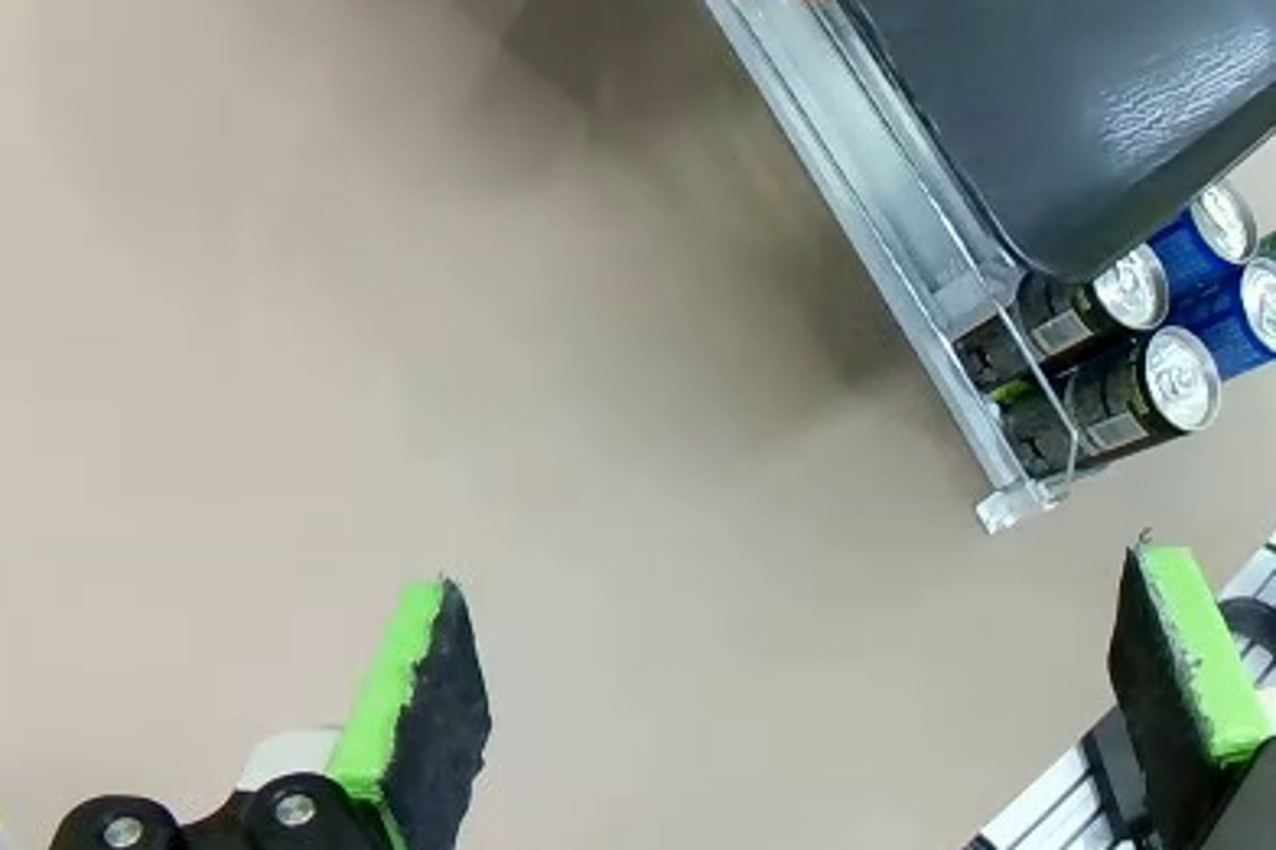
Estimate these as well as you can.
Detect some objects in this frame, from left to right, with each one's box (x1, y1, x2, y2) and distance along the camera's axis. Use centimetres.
- black beverage can: [957, 248, 1169, 394]; 54.8 cm
- black beverage can: [1003, 326, 1221, 479]; 52.5 cm
- blue beverage can: [1149, 182, 1256, 303]; 55.4 cm

